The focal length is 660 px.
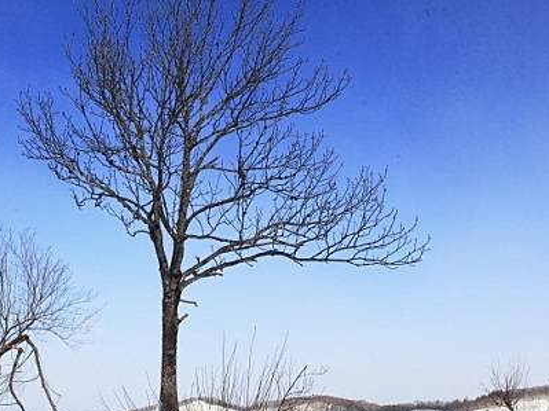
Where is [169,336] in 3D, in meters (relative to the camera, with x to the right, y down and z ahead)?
(-1.79, 2.23, 11.15)

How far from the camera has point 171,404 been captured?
1072cm

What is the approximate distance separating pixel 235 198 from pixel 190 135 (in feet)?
4.82

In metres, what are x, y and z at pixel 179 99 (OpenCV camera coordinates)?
(-1.77, -1.97, 12.14)

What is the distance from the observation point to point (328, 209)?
12.0 metres

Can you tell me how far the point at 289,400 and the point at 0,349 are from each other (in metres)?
7.67

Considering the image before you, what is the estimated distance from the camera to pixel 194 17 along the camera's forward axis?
40.4 ft

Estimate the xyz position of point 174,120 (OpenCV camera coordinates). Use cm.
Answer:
(-187, -158, 1213)

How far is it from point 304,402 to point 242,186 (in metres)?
5.44

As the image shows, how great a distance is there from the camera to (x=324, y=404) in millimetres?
10610

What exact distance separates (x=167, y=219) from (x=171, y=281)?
1.13m

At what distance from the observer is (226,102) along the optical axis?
12508 mm

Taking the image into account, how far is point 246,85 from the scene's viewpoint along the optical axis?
12.6 metres

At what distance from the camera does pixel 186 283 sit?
11547mm

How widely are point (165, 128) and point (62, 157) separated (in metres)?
2.02

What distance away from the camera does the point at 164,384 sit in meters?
10.8

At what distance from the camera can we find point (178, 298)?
11451 mm

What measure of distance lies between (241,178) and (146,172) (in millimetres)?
1739
